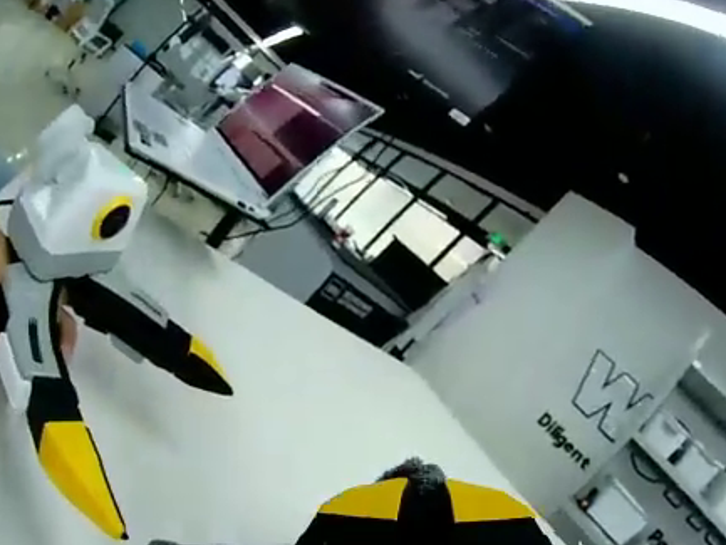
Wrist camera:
The actual distance between the spot at pixel <383, 175> and the spot at pixel <565, 220> is close to 10.5 ft.
The distance between the lens and the spot at pixel <195, 272> is 1.7 ft.
From the camera's viewpoint, the closer of the spot at pixel <565, 220> and the spot at pixel <383, 175> is the spot at pixel <565, 220>.
